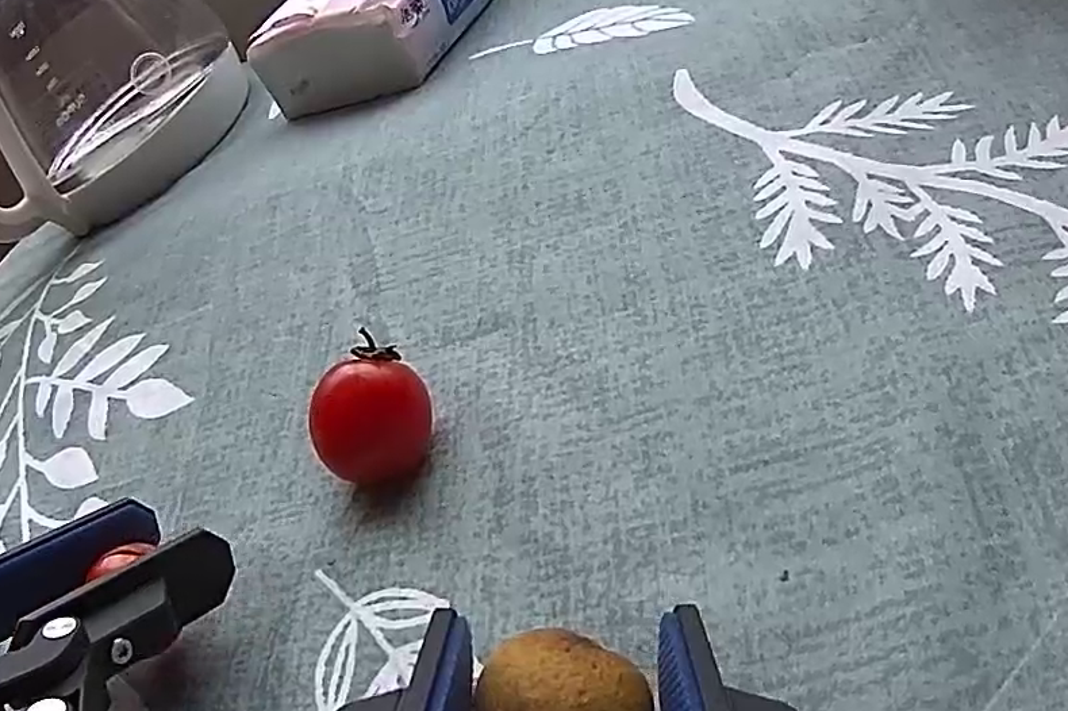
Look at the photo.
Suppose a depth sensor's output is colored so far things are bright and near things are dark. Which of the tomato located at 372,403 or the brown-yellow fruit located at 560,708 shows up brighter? the tomato
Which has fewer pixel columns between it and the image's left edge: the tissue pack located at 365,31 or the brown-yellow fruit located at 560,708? the tissue pack
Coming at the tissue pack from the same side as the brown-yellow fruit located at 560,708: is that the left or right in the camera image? right
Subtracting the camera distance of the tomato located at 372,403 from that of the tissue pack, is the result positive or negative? positive
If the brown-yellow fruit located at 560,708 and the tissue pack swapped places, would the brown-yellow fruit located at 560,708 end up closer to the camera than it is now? no
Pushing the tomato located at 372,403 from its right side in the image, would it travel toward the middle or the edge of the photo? the edge
